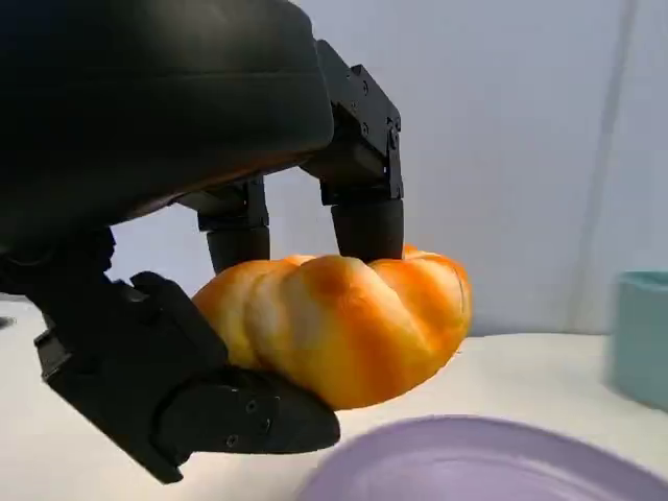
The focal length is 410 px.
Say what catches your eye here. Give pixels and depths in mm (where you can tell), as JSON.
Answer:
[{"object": "bread roll", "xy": [340, 325]}, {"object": "plate", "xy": [492, 464], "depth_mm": 218}]

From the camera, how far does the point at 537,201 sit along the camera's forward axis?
401 mm

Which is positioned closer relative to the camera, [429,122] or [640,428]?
[640,428]

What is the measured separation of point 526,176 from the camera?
396 mm

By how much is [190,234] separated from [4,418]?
22.9 cm

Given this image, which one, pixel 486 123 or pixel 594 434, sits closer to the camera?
pixel 594 434

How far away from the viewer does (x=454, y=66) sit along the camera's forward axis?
0.373 m

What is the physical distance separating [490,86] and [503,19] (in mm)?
56

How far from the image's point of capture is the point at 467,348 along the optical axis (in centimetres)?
40.2

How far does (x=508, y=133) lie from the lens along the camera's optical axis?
0.386 meters

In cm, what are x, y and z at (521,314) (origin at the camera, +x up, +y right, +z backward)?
(-6.7, 19.3, -43.5)

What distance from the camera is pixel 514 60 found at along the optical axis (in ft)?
1.206

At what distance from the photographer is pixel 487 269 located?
42.3 cm

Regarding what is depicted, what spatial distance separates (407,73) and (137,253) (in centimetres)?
34.5

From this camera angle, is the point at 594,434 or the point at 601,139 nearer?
the point at 594,434

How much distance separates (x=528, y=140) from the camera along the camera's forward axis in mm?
386

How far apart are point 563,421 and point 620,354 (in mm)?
75

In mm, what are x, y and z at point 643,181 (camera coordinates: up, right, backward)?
(68, 289, -387)
